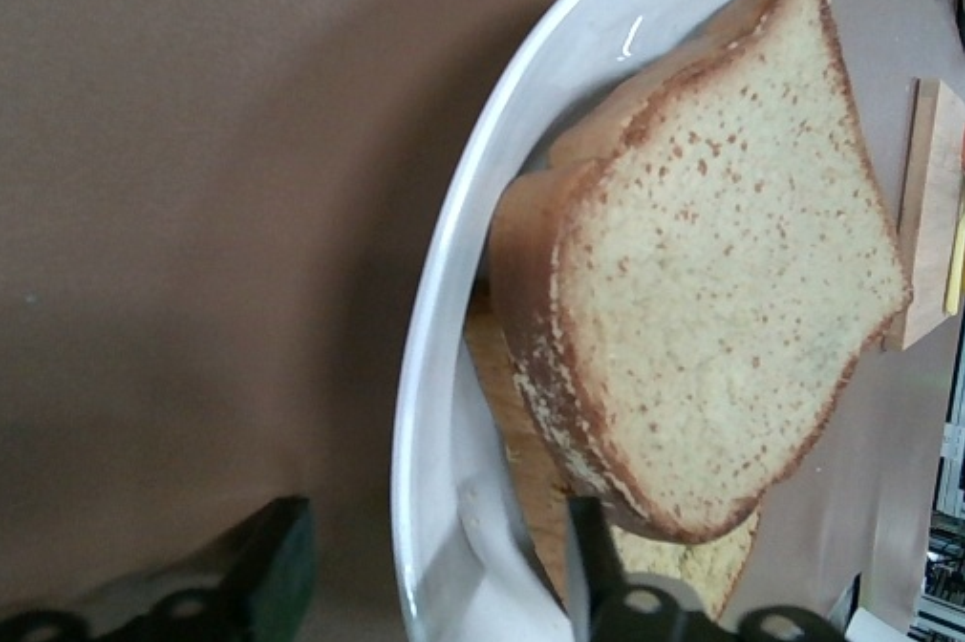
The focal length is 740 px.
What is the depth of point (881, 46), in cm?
50.4
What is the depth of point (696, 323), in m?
0.169
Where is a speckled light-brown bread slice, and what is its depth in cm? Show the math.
Position in the image: (696, 272)
Opposite edges: (639, 76), (759, 497)
Size in the image = √((759 − 639)² + (497 − 76)²) = 438 px
Physical size ≈ 10.7 cm
Depth = focal length × physical size / size in the image = 740 × 10.7 / 438 = 18.1 cm
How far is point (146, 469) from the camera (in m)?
0.126
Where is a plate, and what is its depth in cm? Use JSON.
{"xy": [488, 627], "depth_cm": 17.0}
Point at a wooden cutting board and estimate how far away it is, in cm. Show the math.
Position in the image: (939, 125)
Opposite edges: (915, 340), (946, 86)
Size in the image = √((946 − 915)² + (340 − 86)²) = 256 px
Physical size ≈ 23.7 cm
Depth = focal length × physical size / size in the image = 740 × 23.7 / 256 = 68.5 cm
